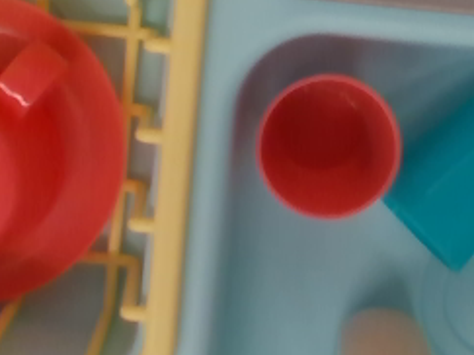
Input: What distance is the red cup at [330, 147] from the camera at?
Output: 39.3 centimetres
